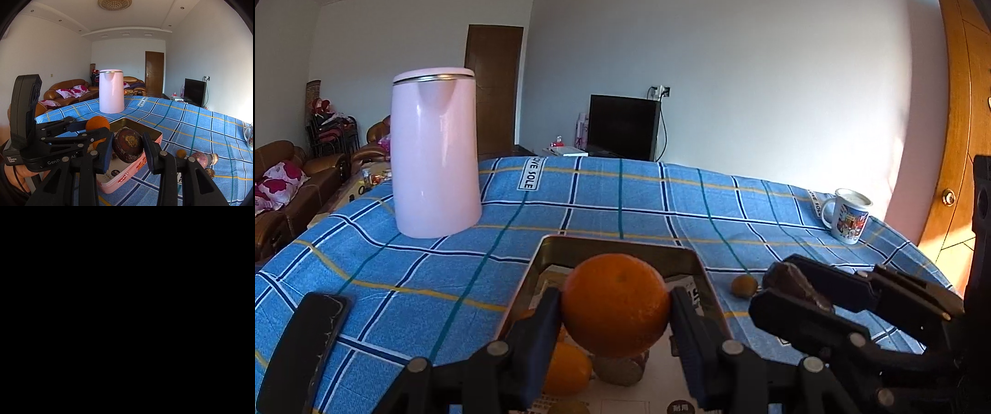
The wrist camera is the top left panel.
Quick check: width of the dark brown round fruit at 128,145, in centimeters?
3.6 cm
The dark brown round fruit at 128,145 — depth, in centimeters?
9.9 cm
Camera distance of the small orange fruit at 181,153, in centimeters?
19.7 cm
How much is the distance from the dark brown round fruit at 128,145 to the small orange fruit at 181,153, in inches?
7.0 in
